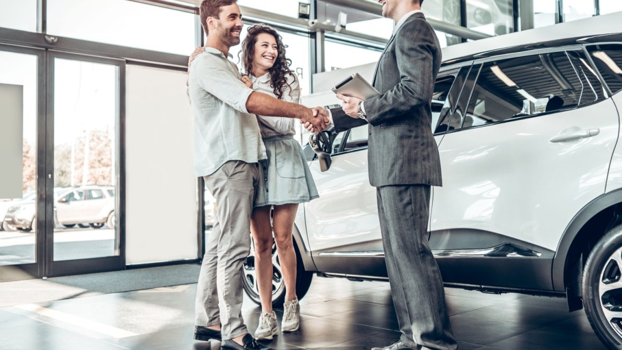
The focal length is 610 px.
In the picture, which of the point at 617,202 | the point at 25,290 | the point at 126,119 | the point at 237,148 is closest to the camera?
the point at 617,202

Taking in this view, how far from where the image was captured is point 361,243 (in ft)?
10.2

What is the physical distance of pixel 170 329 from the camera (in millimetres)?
3450

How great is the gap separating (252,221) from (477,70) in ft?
4.37

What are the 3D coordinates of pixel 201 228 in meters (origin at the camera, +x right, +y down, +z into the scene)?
(-1.29, 0.63, 7.31)

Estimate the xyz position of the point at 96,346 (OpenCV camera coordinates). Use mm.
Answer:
(-1060, 845, 3109)

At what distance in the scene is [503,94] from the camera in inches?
104

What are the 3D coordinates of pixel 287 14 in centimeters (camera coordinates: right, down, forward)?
(-31, -214, 804)

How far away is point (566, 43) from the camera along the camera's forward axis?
252cm

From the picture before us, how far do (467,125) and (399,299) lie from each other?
85cm

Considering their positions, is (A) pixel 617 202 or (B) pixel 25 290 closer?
(A) pixel 617 202

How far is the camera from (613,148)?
7.30 ft

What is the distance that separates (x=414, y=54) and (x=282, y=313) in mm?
2035

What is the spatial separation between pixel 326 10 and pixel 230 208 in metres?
6.52

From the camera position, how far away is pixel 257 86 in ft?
9.98

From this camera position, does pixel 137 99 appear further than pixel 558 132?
Yes

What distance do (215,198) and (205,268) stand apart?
0.42 m

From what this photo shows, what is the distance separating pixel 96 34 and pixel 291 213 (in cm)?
434

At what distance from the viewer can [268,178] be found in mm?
3007

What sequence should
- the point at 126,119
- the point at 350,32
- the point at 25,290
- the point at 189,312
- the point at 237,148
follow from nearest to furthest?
1. the point at 237,148
2. the point at 189,312
3. the point at 25,290
4. the point at 126,119
5. the point at 350,32

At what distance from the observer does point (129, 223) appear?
678 centimetres

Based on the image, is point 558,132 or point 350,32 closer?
point 558,132

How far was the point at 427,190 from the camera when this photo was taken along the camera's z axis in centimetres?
237
